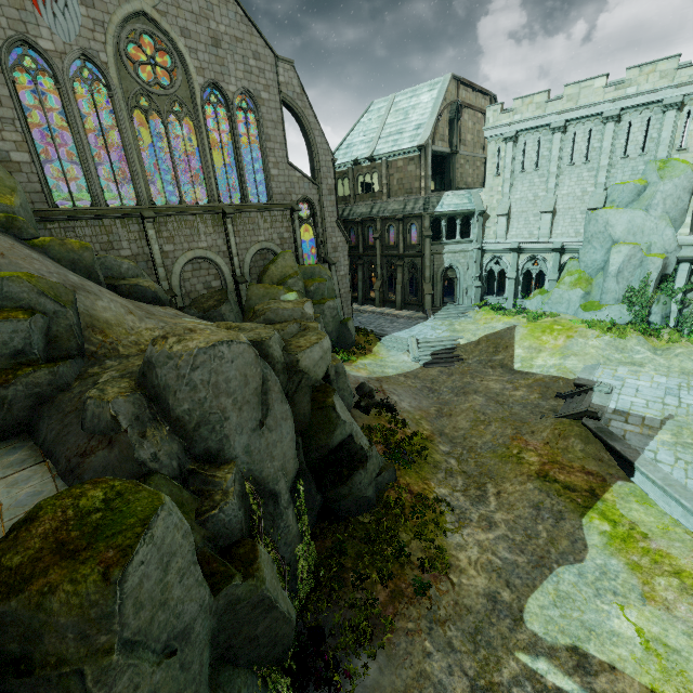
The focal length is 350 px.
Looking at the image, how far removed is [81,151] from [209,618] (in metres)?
21.1

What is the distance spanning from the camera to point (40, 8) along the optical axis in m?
15.2

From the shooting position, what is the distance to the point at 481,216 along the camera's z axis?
1208 inches

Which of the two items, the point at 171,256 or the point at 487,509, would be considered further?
the point at 171,256

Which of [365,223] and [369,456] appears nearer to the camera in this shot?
[369,456]

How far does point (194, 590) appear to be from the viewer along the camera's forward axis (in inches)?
226

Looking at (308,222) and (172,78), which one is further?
(308,222)

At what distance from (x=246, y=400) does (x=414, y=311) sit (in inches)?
1094

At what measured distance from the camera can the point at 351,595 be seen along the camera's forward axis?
10367 mm

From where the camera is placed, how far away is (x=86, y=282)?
12828mm

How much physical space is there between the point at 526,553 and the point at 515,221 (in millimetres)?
26513

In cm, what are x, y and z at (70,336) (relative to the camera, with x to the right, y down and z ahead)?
(-838, -31, 1053)

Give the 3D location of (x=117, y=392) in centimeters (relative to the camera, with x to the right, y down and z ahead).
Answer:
(-505, 102, 764)

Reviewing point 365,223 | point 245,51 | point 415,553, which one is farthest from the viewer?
point 365,223

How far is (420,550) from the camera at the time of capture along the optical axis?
11500 millimetres

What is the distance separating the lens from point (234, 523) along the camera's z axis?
7.48 metres

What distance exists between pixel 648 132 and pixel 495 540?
1095 inches

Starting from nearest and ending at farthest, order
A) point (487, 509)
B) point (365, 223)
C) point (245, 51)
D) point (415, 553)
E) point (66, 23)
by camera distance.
point (415, 553), point (487, 509), point (66, 23), point (245, 51), point (365, 223)

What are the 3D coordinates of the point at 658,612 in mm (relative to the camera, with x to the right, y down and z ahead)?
(8368, 7120, 9281)

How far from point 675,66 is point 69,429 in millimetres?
35027

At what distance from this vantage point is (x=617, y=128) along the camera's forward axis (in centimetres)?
2377

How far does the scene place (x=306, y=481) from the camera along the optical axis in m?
11.5

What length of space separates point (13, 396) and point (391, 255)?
3043cm
